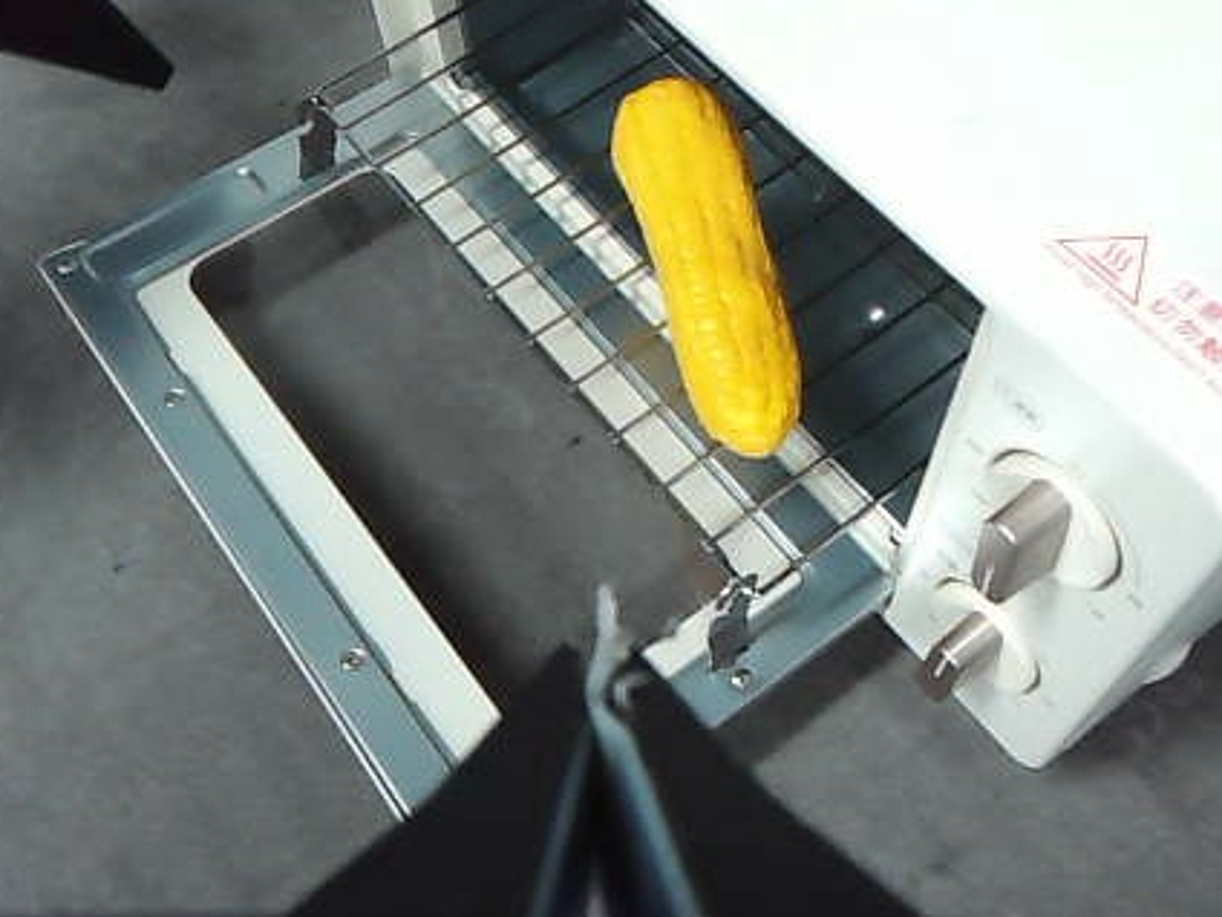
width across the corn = 0.035 m
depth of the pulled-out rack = 0.511 m
